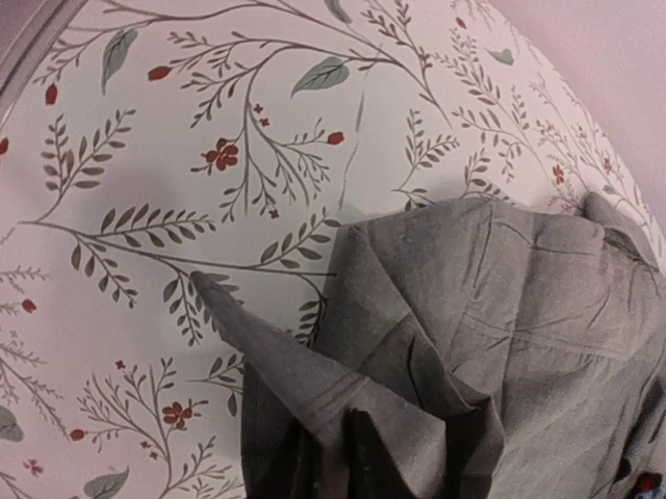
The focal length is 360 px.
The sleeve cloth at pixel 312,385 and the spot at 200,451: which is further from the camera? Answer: The spot at 200,451 sits farther back.
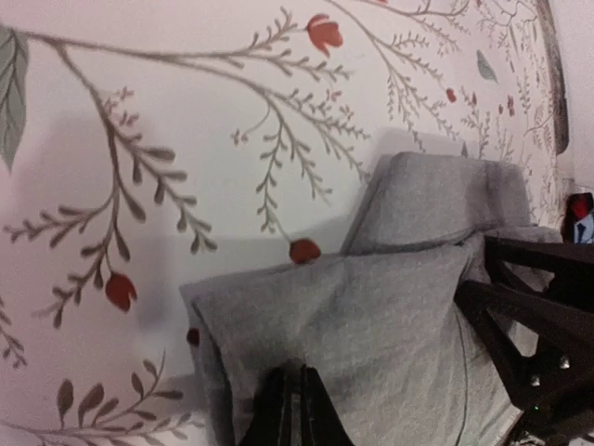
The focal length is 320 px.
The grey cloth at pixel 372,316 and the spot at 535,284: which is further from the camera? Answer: The spot at 535,284 sits farther back.
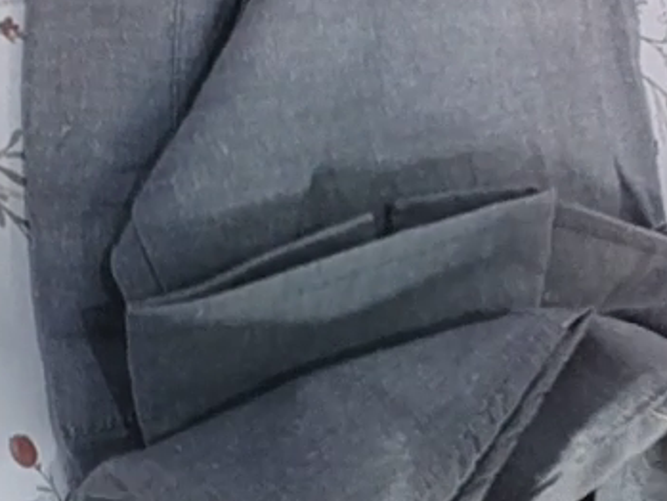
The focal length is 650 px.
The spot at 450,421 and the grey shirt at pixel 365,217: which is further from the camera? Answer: The grey shirt at pixel 365,217 sits farther back.
